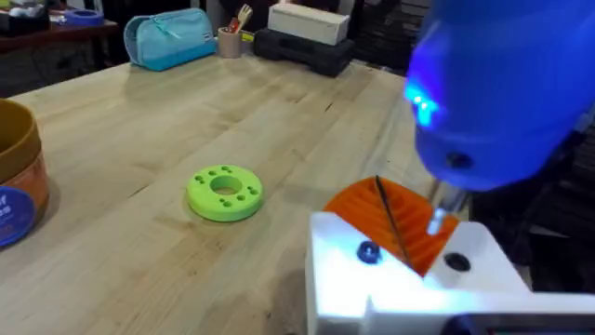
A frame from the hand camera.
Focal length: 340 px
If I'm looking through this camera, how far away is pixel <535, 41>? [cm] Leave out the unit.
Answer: 8.6
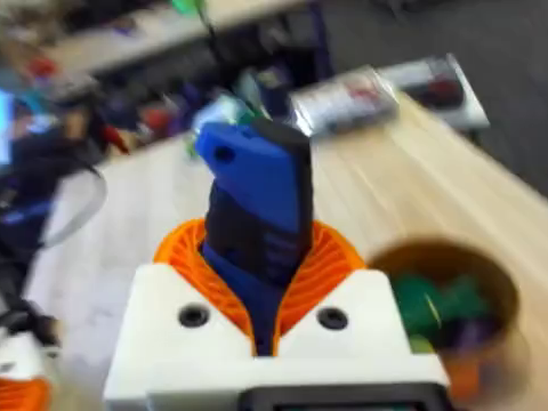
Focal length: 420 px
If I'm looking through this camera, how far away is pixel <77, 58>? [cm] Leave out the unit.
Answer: 232.4
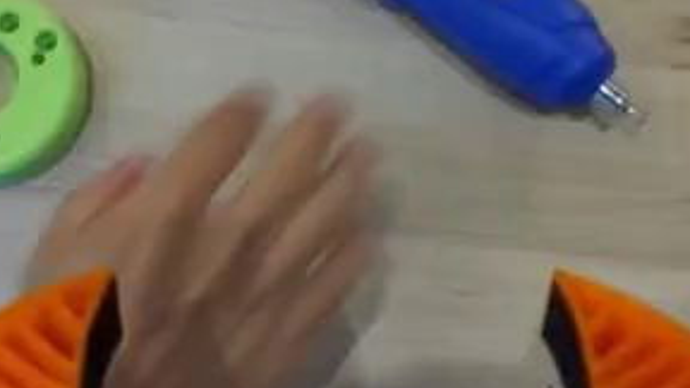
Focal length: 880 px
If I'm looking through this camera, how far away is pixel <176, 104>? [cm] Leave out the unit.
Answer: 39.1
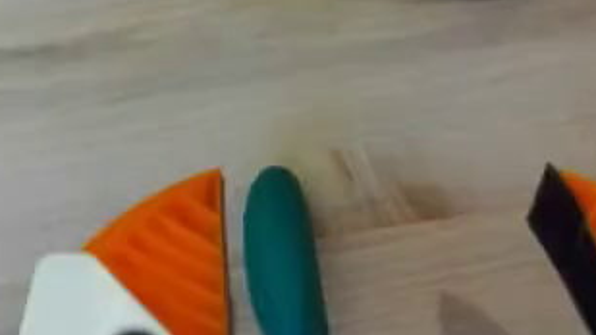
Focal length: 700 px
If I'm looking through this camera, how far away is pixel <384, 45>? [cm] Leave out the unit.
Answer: 26.0
